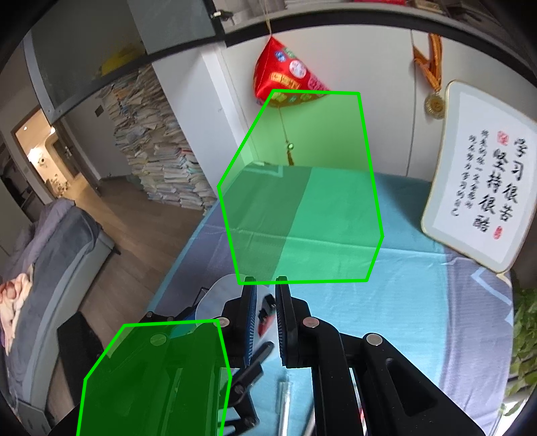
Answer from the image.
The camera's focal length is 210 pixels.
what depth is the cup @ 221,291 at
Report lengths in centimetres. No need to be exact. 18
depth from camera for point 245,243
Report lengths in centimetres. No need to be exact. 33
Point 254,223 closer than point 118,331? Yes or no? yes
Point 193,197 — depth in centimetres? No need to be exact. 121
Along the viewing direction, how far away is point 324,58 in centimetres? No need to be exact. 37
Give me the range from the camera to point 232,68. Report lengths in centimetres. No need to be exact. 48
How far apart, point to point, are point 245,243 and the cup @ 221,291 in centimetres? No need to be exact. 16
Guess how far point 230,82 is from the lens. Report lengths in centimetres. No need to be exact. 52
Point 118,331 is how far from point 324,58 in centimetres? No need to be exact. 146
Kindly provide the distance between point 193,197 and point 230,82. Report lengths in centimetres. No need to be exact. 81
